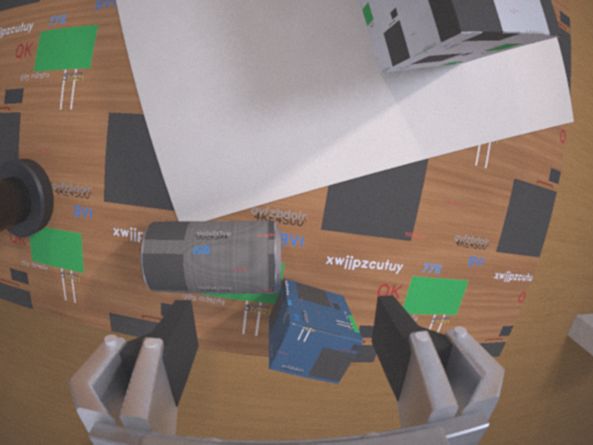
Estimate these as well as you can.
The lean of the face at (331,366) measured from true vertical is 90°.
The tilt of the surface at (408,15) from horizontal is 90°.
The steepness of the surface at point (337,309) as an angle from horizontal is 90°.
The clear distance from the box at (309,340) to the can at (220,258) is 10 mm.
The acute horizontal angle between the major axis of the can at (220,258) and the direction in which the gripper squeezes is 1°.
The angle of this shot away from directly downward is 16°.
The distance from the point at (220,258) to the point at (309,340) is 100 mm.
